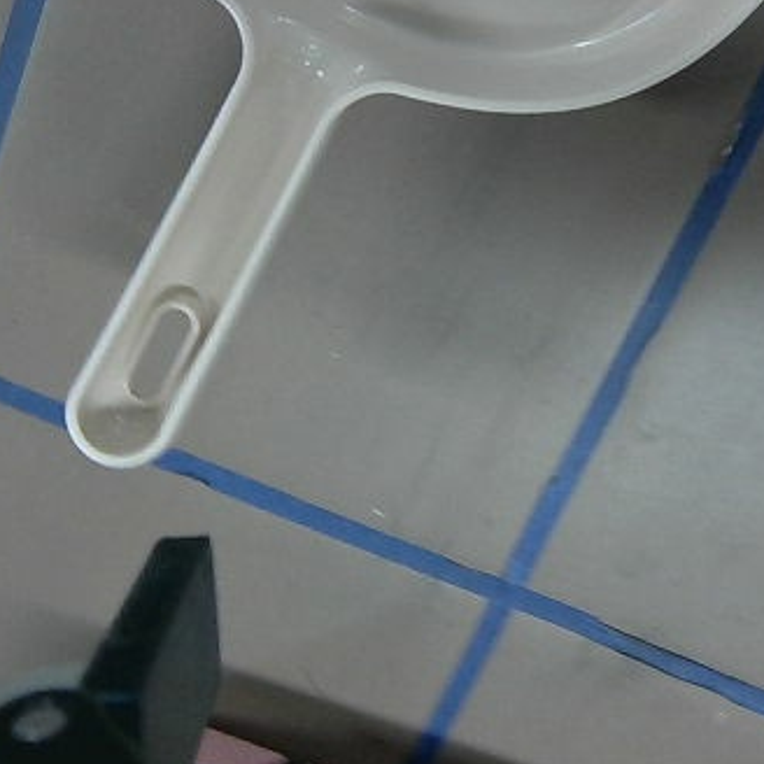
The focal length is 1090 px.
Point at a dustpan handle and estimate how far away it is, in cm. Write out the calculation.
Position in the image: (192, 283)
Edges: (89, 454), (316, 39)
Span in the image = sqrt((316 - 89)^2 + (454 - 39)^2) = 473 px
Actual span ≈ 13.1 cm
Depth = focal length * actual span / span in the image = 1090 * 13.1 / 473 = 30.2 cm
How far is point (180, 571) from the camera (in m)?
0.132
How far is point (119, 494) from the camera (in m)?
0.406
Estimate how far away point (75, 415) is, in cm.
29.1
